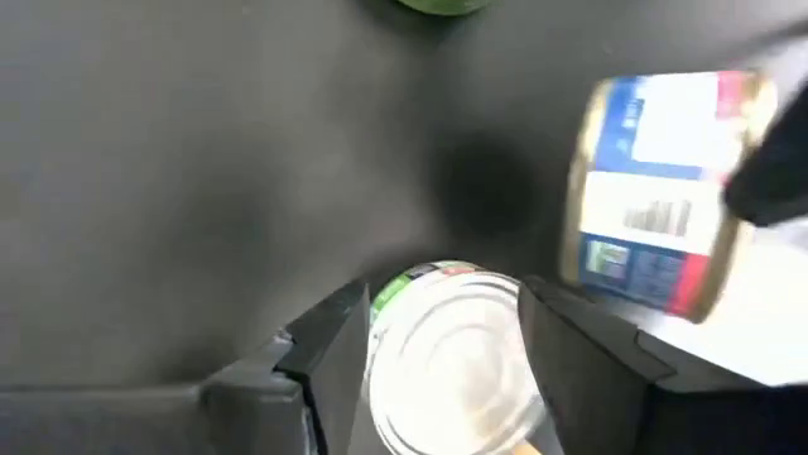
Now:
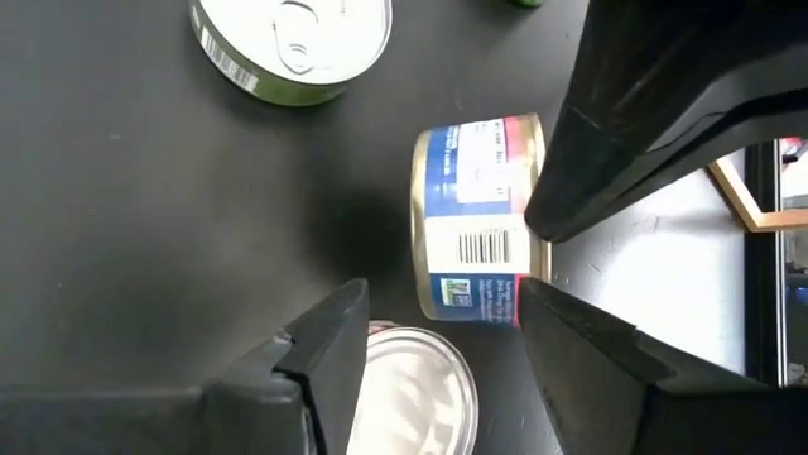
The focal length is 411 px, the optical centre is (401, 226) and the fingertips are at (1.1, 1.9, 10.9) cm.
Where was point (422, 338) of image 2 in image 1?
[512, 289]
